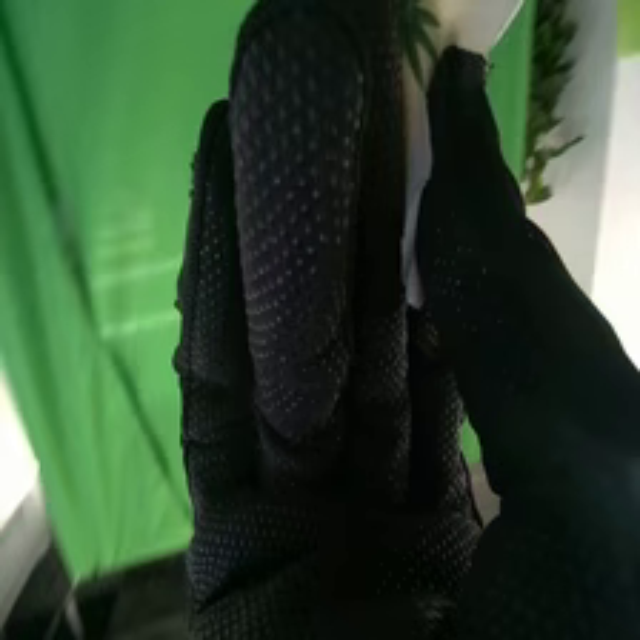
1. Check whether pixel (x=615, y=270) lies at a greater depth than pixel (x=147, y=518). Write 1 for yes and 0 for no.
1
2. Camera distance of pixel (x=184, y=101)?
103.7 cm.
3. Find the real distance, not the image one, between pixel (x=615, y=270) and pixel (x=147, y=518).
309.0 cm.
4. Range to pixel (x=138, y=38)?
98.5 cm.
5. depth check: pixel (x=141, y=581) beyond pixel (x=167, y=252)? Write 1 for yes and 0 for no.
1
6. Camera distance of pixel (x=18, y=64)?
96.0 cm.
